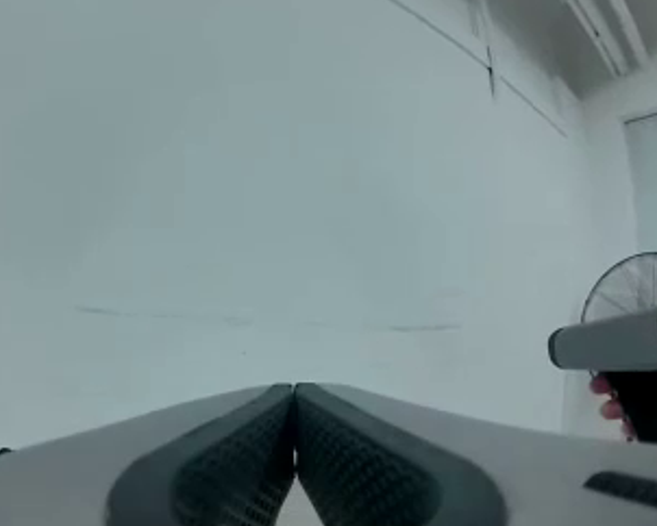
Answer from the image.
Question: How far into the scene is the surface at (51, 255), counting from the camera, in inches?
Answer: 17.9 inches

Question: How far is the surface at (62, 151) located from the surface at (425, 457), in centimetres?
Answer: 68.0 centimetres

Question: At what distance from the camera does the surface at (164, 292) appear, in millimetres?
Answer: 570 millimetres

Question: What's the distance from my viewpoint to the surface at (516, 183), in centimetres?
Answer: 131.1 centimetres

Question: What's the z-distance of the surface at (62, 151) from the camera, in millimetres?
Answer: 458 millimetres

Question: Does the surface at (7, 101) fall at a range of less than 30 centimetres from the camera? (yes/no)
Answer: no

